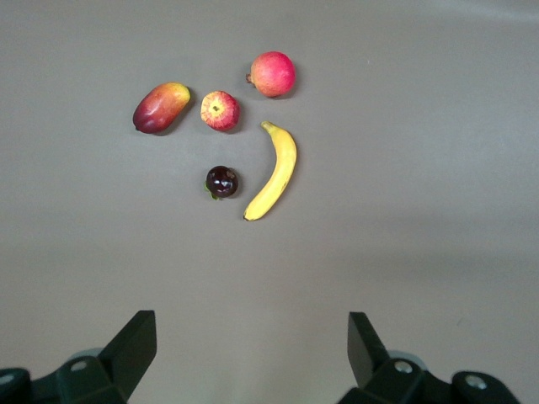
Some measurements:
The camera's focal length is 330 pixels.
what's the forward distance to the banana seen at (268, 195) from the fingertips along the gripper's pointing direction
Around 44.6 cm forward.
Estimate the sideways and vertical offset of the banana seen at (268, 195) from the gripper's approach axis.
Move 0.2 cm right and 4.2 cm up.
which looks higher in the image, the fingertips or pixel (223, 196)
In the image, pixel (223, 196) appears higher than the fingertips.
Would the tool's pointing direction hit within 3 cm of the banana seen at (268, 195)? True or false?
False
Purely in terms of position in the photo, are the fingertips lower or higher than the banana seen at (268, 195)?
In the photo, the fingertips appear lower than the banana seen at (268, 195).
